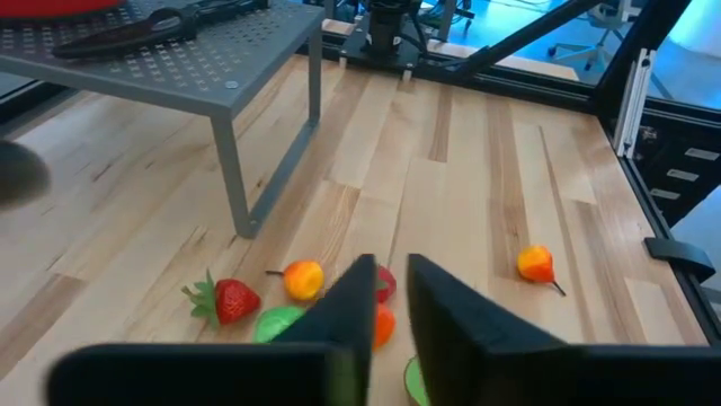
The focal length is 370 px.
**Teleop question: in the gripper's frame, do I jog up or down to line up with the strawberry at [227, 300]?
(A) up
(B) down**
B

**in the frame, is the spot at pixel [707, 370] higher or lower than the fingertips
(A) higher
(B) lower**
B

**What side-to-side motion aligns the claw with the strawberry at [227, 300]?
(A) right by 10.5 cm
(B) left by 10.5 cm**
B

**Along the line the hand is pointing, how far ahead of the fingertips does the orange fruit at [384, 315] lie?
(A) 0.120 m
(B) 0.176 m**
A

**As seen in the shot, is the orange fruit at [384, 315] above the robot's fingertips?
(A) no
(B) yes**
A

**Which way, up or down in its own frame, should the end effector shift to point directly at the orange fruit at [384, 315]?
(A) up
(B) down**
B

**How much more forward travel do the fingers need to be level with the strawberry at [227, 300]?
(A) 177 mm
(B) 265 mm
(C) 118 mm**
C

